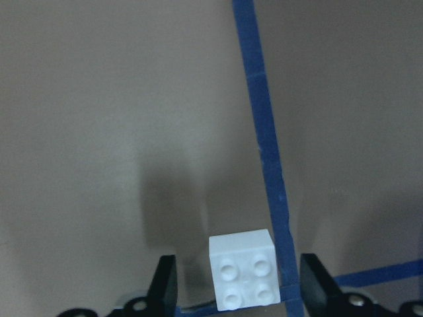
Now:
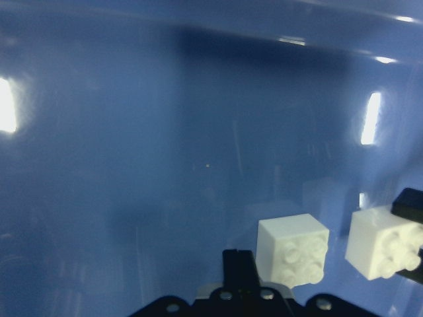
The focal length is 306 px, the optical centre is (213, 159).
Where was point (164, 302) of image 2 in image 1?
on the gripper
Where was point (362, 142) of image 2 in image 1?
out of view
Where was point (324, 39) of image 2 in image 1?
out of view
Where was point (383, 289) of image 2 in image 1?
out of view
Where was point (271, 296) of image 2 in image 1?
on the gripper
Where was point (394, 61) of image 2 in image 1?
out of view
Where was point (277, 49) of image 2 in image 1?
out of view
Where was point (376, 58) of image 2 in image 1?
out of view
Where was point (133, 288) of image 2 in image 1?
out of view
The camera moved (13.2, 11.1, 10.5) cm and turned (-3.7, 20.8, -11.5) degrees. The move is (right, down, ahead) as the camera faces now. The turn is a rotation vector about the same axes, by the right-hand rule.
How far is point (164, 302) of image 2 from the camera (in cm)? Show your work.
Match in image 1: it moves with the camera, so can't triangulate
Depth ≈ 10.6 cm
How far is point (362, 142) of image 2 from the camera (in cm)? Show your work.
Match in image 1: out of view, so can't triangulate
Depth ≈ 17.2 cm
